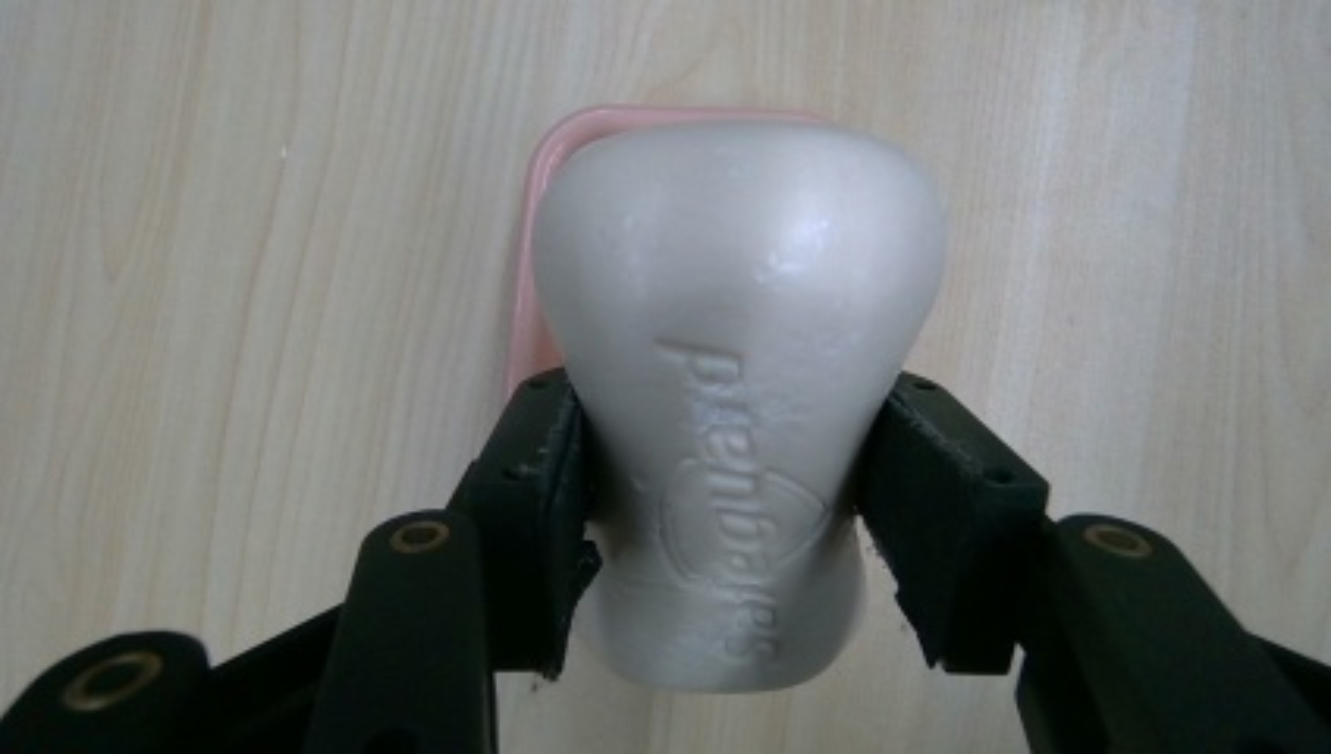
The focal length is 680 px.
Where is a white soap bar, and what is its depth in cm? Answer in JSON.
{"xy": [736, 243], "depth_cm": 7.5}
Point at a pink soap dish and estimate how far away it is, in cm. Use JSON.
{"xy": [588, 124], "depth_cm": 17.2}
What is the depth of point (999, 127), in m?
0.19
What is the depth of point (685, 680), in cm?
9.3
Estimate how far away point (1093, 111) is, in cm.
18.6
